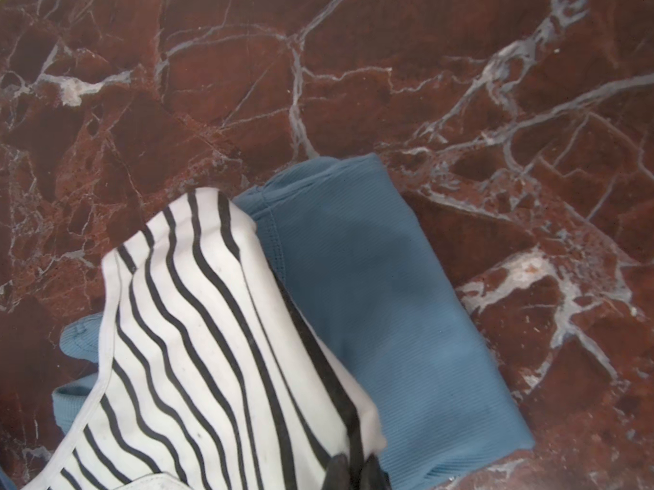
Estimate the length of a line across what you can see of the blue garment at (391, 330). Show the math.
Physical size ~ 18.5 cm
Endpoints: (300, 163), (468, 472)
Size in pixels = sqrt((468 - 300)**2 + (472 - 163)**2) = 352 px
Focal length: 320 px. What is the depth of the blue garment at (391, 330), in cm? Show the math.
Distance from the camera = focal length * physical size / size in pixels = 320 * 18.5 / 352 = 16.8 cm
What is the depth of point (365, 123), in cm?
20.2
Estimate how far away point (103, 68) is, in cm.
24.2
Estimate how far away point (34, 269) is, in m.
0.249
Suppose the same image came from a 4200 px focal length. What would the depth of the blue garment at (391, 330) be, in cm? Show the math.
Distance from the camera = focal length * physical size / size in pixels = 4200 * 18.5 / 352 = 220.7 cm
